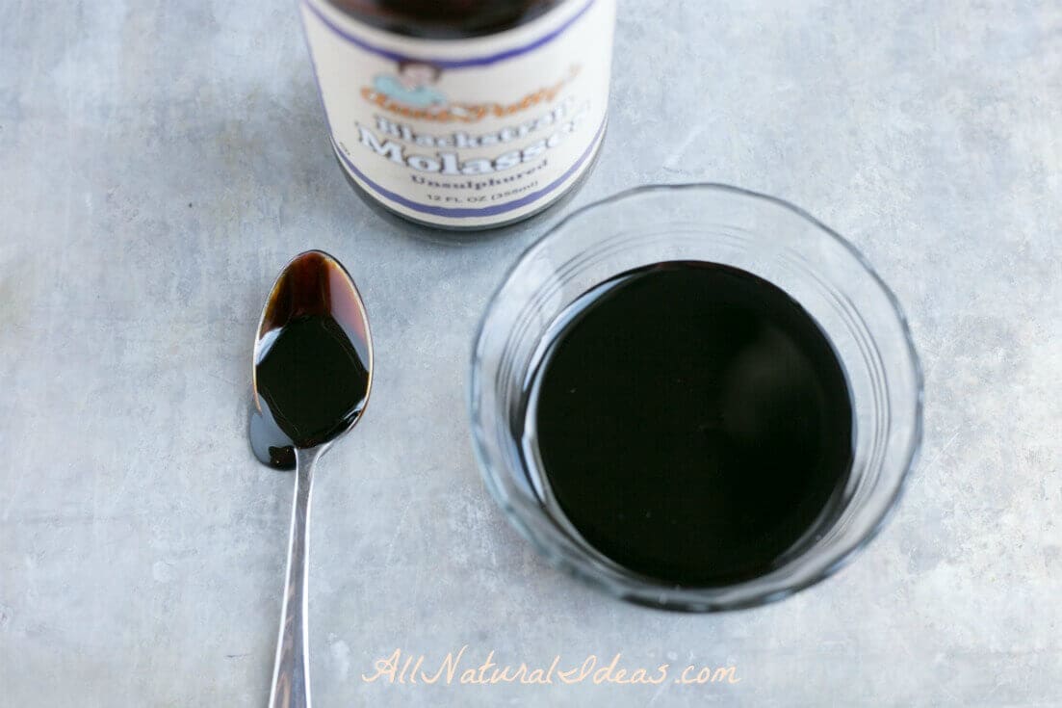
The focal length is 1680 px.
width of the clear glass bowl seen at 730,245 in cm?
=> A grasp on the clear glass bowl seen at 730,245 requires a jaw opening of about 9.9 cm.
